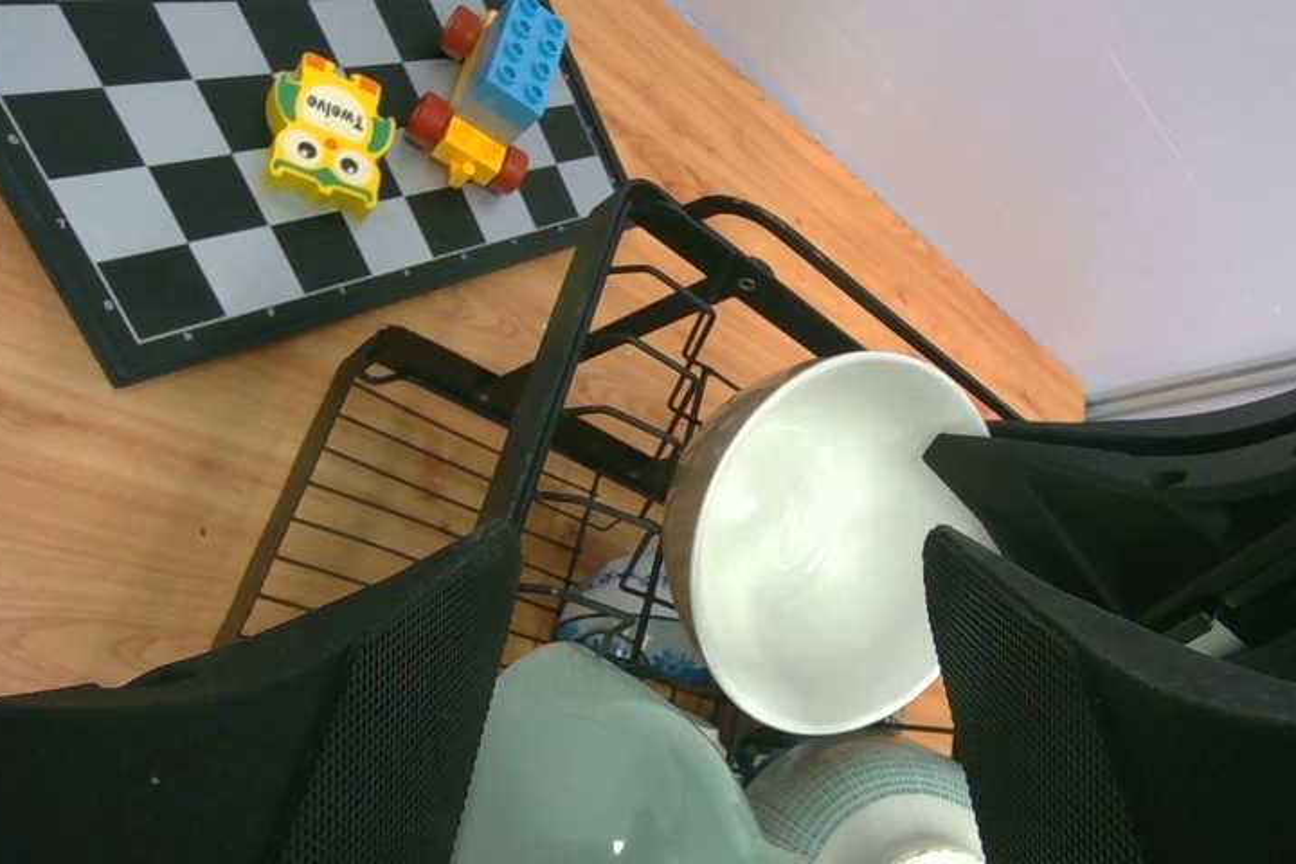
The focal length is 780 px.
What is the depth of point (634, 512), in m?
0.48
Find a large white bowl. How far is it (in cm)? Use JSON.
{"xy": [805, 508], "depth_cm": 25.8}
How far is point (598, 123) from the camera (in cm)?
51.3
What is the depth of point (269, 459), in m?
0.36
